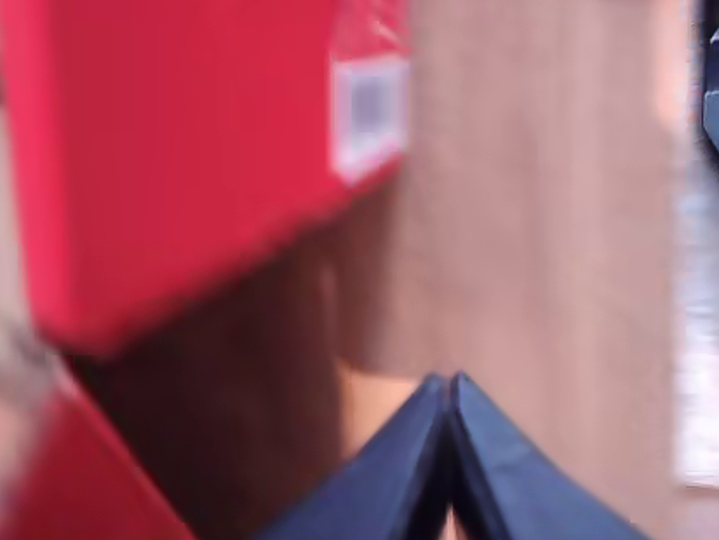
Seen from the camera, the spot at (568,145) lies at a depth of 17 cm.
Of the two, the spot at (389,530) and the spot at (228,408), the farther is the spot at (228,408).
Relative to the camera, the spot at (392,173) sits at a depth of 19 cm.
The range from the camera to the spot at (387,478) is 10 cm.
